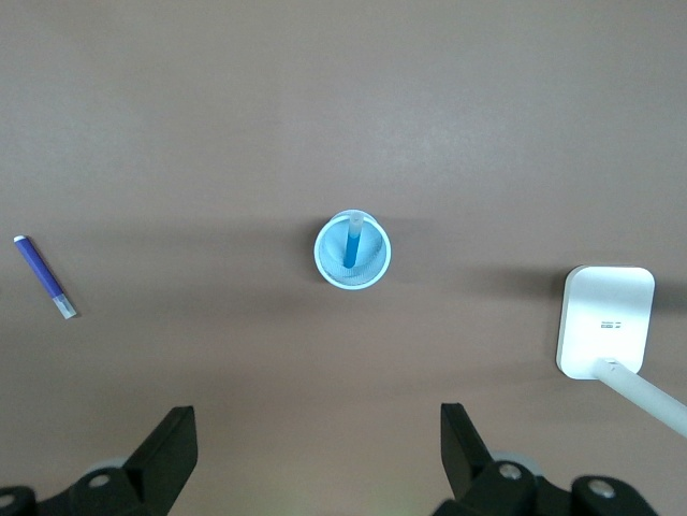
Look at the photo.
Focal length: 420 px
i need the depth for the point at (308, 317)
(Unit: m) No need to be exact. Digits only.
0.61
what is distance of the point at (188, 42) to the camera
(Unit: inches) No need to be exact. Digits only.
21
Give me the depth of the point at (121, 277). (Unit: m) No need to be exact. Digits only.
0.60
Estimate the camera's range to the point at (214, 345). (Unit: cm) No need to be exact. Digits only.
62
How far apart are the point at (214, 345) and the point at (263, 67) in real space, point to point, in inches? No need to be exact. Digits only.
16
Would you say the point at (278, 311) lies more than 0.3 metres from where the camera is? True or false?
true
